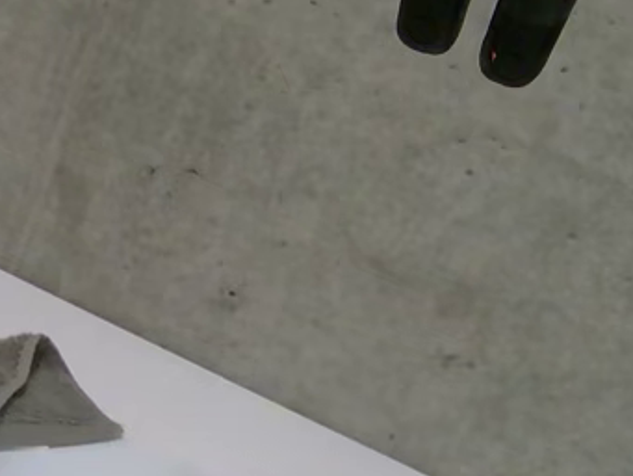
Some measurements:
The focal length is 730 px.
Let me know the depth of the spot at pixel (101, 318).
The distance from the camera to the spot at pixel (101, 318) is 68.5 centimeters.

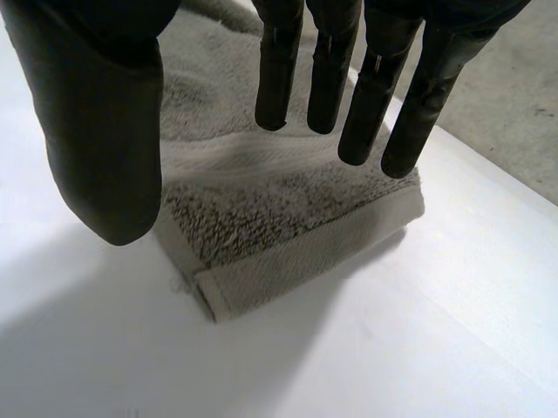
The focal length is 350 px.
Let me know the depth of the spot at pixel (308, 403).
The distance from the camera to the spot at pixel (308, 403) is 23.0 centimeters.

